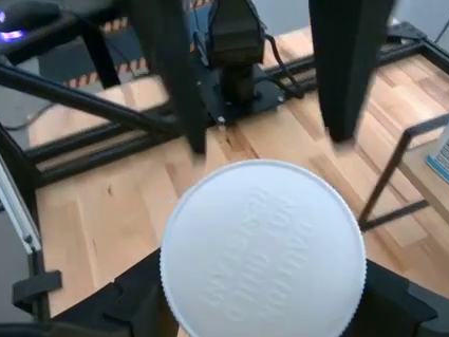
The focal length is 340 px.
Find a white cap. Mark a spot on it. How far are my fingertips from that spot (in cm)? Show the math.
Where the fingertips would meet: at (254, 250), depth ≈ 10.9 cm
White cap: at (262, 254), depth ≈ 7.5 cm
Forward = object depth - fingertip depth = 7.5 - 10.9 = -3.4 cm
Right of the fingertips ≈ -0.1 cm
Down from the fingertips ≈ -0.5 cm
Straight-line distance = √(forward² + right² + down²) = √((-3.4)² + (-0.1)² + (-0.5)²) = 3.4 cm
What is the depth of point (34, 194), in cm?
52.3
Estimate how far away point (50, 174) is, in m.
0.530
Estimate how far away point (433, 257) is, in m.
0.416
